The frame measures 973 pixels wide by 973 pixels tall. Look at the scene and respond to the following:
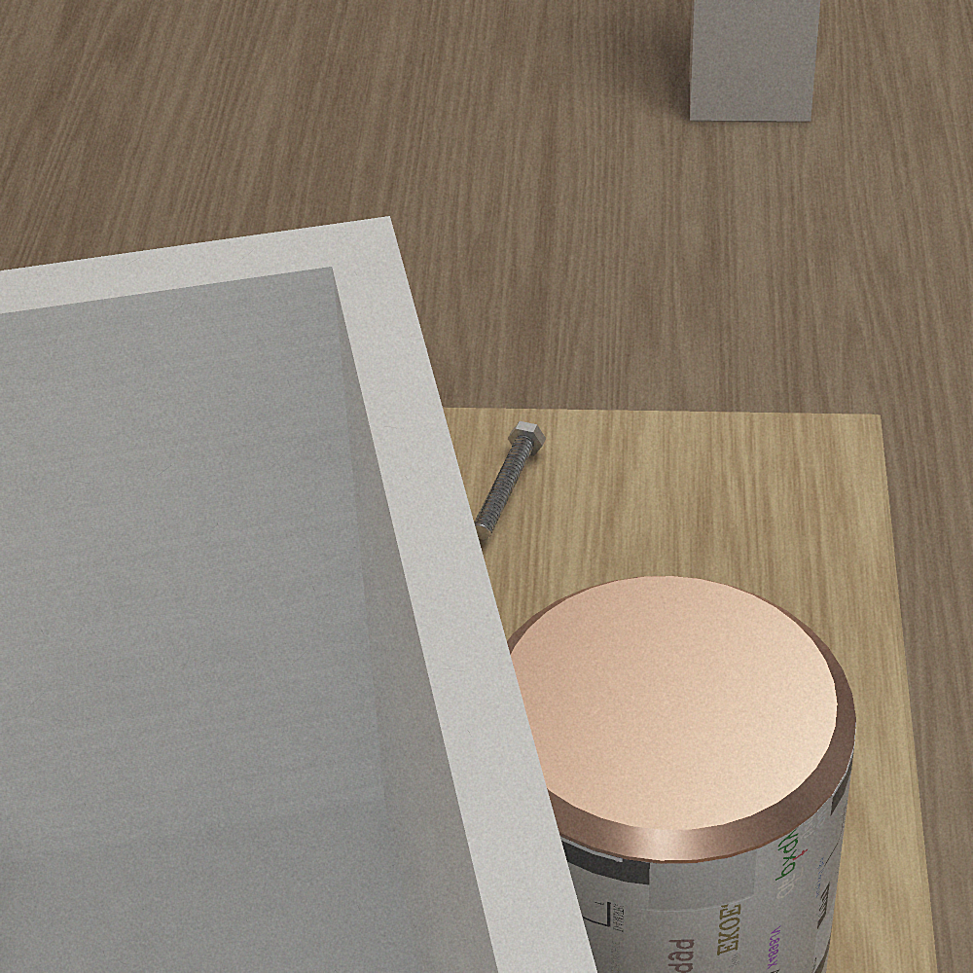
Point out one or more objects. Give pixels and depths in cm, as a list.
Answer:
- can (692, 773): 42.4 cm

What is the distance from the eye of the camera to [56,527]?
0.477 meters

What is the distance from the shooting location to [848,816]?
55.3cm

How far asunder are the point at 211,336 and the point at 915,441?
1.254m

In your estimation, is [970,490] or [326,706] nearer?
[326,706]

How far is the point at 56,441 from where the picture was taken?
46.1 cm

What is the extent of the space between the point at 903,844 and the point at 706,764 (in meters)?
0.140

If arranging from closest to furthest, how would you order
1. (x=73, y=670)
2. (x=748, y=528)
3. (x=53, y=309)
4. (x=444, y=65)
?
(x=53, y=309) < (x=73, y=670) < (x=748, y=528) < (x=444, y=65)

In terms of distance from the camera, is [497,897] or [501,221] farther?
[501,221]

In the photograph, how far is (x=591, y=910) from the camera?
431 millimetres

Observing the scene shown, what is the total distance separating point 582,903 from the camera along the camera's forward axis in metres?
0.431

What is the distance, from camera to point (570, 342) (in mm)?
1742

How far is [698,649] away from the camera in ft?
1.467

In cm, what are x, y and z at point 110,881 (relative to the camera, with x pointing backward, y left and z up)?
(-54.2, 9.1, -9.6)

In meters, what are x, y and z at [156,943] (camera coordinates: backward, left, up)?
(-0.529, 0.078, -0.108)

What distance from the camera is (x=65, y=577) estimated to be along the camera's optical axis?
19.17 inches

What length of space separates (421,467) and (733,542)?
0.785 ft

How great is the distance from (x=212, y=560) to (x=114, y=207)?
1.445 m
